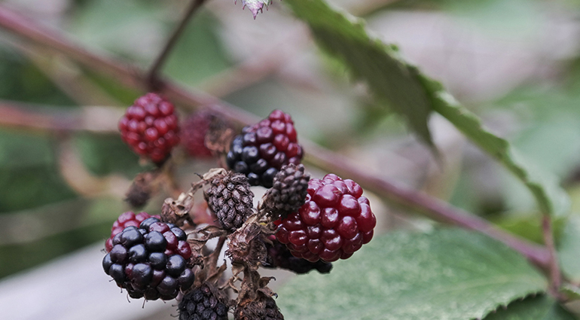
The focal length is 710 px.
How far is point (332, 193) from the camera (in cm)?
12.6
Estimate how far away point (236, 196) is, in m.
0.125
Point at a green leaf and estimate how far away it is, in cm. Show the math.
Location: (500, 151)
Opposite edges: (423, 82), (568, 210)
Span in the image = sqrt((568 - 423)^2 + (210 - 82)^2) = 193 px
Actual span ≈ 4.5 cm
Distance = focal length * actual span / span in the image = 710 * 4.5 / 193 = 16.6 cm
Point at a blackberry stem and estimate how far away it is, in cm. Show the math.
Location: (553, 256)
Opposite edges: (545, 214), (557, 297)
Span in the image = sqrt((557 - 545)^2 + (297 - 214)^2) = 84 px
Actual span ≈ 2.1 cm
Distance = focal length * actual span / span in the image = 710 * 2.1 / 84 = 17.8 cm
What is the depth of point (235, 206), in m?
0.125
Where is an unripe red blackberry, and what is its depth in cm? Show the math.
Location: (328, 221)
Opposite edges: (288, 248), (364, 196)
Span in the image = sqrt((364 - 288)^2 + (248 - 196)^2) = 92 px
Actual span ≈ 1.6 cm
Distance = focal length * actual span / span in the image = 710 * 1.6 / 92 = 12.3 cm
